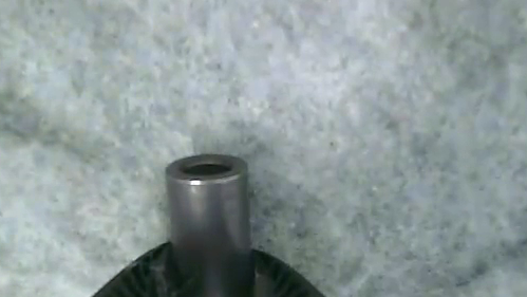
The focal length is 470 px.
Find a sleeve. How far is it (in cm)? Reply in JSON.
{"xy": [207, 227], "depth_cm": 10.3}
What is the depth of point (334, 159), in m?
0.118
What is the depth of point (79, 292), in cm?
12.1
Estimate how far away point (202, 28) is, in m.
0.108
